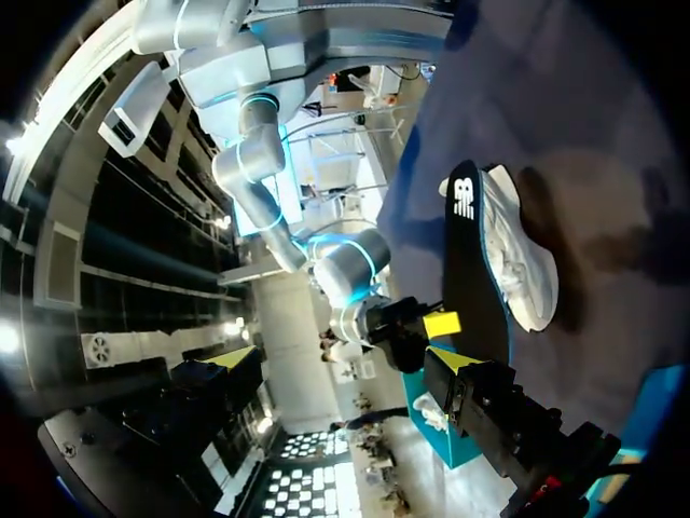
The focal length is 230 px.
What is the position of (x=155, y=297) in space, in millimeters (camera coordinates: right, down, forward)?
(-3898, 683, 3527)

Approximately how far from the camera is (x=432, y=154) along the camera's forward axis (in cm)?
51.0

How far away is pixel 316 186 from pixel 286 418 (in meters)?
7.32

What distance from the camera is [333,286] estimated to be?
462 millimetres

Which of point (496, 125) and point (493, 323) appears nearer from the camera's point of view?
point (493, 323)

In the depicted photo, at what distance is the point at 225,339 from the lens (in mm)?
6072

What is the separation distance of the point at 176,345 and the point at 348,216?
492.5cm

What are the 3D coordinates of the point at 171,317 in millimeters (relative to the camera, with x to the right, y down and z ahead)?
(-3864, 1203, 3986)

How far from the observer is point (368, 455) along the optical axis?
18.580 feet

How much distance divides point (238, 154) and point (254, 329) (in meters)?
7.35

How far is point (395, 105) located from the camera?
1.98 meters

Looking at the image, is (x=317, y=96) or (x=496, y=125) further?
(x=317, y=96)

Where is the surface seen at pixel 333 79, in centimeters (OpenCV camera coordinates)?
(-10.5, -202.6, 189.2)

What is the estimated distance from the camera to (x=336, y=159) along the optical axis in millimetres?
3262

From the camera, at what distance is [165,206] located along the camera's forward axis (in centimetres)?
377.4

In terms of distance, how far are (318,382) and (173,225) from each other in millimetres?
6198

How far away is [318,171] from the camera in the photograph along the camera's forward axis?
3.65m

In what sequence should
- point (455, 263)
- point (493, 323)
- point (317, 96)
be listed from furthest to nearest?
1. point (317, 96)
2. point (455, 263)
3. point (493, 323)

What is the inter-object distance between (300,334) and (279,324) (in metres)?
0.72

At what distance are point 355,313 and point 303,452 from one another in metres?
8.13

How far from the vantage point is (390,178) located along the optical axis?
2.74 m

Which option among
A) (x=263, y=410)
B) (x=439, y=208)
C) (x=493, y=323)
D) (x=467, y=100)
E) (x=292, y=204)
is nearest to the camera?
(x=493, y=323)
